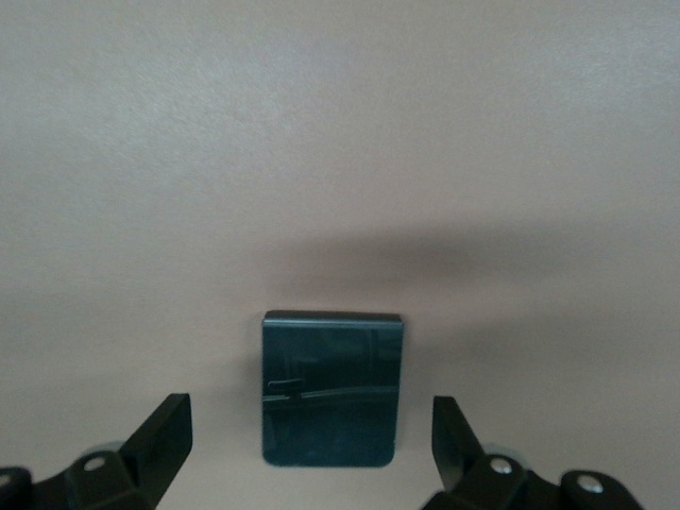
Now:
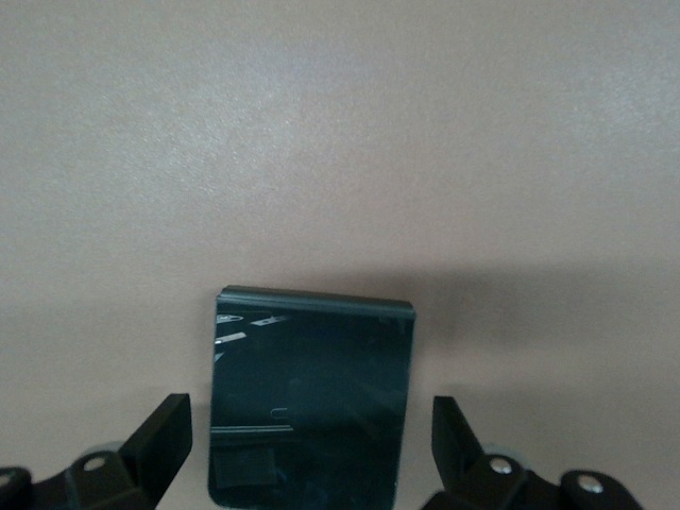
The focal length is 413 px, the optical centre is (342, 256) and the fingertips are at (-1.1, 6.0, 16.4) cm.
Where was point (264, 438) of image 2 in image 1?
[299, 408]
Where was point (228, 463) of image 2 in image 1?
[277, 423]
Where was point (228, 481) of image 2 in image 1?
[277, 440]
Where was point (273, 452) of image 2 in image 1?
[307, 418]
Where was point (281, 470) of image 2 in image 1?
[312, 431]
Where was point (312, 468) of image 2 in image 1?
[334, 429]
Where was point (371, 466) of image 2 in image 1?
[376, 428]
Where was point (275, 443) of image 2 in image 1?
[307, 408]
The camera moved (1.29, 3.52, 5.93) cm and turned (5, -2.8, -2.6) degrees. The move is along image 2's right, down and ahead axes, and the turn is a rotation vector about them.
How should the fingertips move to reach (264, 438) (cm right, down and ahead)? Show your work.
Same point in image 1: (299, 408)
Lens distortion: small
Corrected for the turn = (299, 408) rotated by (-5, 2.8, 2.6) degrees = (310, 448)
Shift in x = 310 − 264 = 46 px
Pixels from centre = 310 − 342 = -32 px
Depth = (focal length × move right − pixels from centre × move ahead) / shift = (413 × 1.29 − (-32) × 5.93) / 46 = (532.77 − (-189.76)) / 46 = 722.53 / 46 = 15.7 cm
Right of the camera = (x − centre x) × depth / focal length = (264 − 342) × 15.7 / 413 = -3.0 cm
Down from the camera = (y − centre y) × depth / focal length = (438 − 256) × 15.7 / 413 = 6.9 cm
From the fingertips = (right, down, depth) − fingertips = (-3.0, 6.9, 15.7) − (-1.1, 6.0, 16.4) = (-1.9, 0.9, -0.7) cm
If I closed now, would that point be between the fingertips? yes
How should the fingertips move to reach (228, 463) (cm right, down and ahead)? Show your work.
Same point in image 1: (277, 423)
Lens distortion: small
Corrected for the turn = (277, 423) rotated by (-5, 2.8, 2.6) degrees = (287, 462)
Shift in x = 287 − 228 = 59 px
Pixels from centre = 287 − 342 = -55 px
Depth = (focal length × move right − pixels from centre × move ahead) / shift = (413 × 1.29 − (-55) × 5.93) / 59 = (532.77 − (-326.15)) / 59 = 858.92 / 59 = 14.6 cm
Right of the camera = (x − centre x) × depth / focal length = (228 − 342) × 14.6 / 413 = -4.0 cm
Down from the camera = (y − centre y) × depth / focal length = (463 − 256) × 14.6 / 413 = 7.3 cm
From the fingertips = (right, down, depth) − fingertips = (-4.0, 7.3, 14.6) − (-1.1, 6.0, 16.4) = (-2.9, 1.3, -1.8) cm
If I closed now, would that point be between the fingertips? maybe
